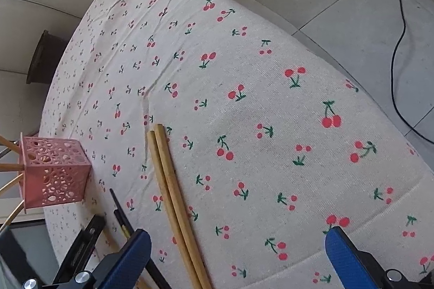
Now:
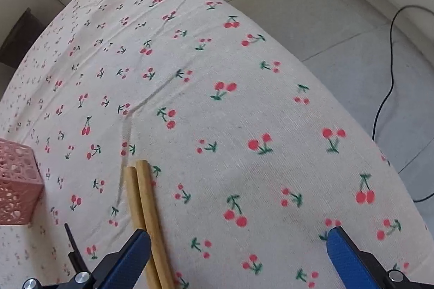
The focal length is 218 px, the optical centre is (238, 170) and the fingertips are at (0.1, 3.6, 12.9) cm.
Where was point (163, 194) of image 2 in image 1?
[174, 146]
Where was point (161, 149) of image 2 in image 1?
[170, 113]
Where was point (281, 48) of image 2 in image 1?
[249, 14]
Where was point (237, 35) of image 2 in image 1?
[214, 14]
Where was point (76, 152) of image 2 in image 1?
[112, 132]
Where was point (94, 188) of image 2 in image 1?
[128, 154]
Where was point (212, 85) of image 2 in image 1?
[199, 58]
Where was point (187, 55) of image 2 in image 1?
[179, 40]
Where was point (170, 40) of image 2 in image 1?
[166, 31]
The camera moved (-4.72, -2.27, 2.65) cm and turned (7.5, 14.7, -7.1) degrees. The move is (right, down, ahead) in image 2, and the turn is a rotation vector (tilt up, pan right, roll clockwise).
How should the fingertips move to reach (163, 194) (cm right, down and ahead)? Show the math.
In image 1: (174, 146)
Lens distortion: small
Without the rotation = (174, 146) rotated by (-7.5, -14.7, 7.1) degrees = (110, 161)
Disparity in x = 110 - 163 = -53 px
Pixels from centre = 110 - 238 = -128 px
Depth = (focal length × move right - pixels from centre × move ahead) / disparity = (218 × (-4.72) - (-128) × 2.65) / (-53) = (-1028.96 - (-339.2)) / (-53) = -689.76 / (-53) = 13.0 cm
Right of the camera ≈ -4.7 cm
Down from the camera ≈ 1.5 cm
Offset = (right, down, depth) - fingertips = (-4.7, 1.5, 13.0) - (0.1, 3.6, 12.9) = (-4.8, -2.1, 0.1) cm
Between the fingers? no
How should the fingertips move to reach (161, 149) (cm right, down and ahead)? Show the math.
In image 1: (170, 113)
Lens distortion: small
Without the rotation = (170, 113) rotated by (-7.5, -14.7, 7.1) degrees = (112, 126)
Disparity in x = 112 - 161 = -49 px
Pixels from centre = 112 - 238 = -126 px
Depth = (focal length × move right - pixels from centre × move ahead) / disparity = (218 × (-4.72) - (-126) × 2.65) / (-49) = (-1028.96 - (-333.9)) / (-49) = -695.06 / (-49) = 14.2 cm
Right of the camera ≈ -5.3 cm
Down from the camera ≈ -1.5 cm
Offset = (right, down, depth) - fingertips = (-5.3, -1.5, 14.2) - (0.1, 3.6, 12.9) = (-5.4, -5.1, 1.3) cm
Between the fingers? no
